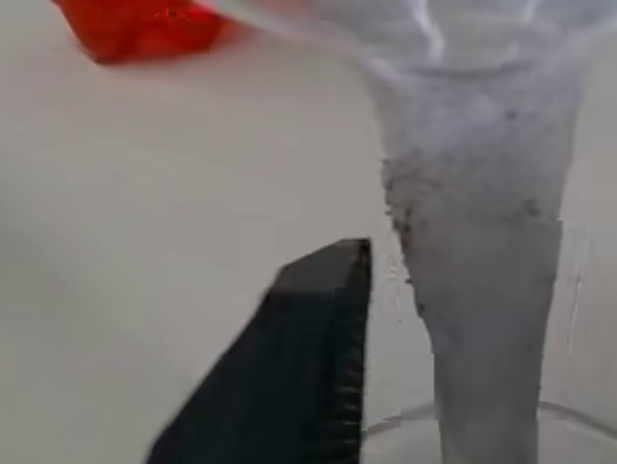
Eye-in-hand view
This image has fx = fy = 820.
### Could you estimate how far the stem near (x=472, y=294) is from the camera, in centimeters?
7.5 cm.

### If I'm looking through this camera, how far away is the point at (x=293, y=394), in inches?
2.7 in.

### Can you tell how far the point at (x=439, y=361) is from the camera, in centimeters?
8.5 cm.

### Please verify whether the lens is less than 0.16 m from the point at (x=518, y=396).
Yes.

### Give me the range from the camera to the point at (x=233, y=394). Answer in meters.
0.070 m.

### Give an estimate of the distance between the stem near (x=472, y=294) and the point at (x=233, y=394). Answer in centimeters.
2.3 cm.

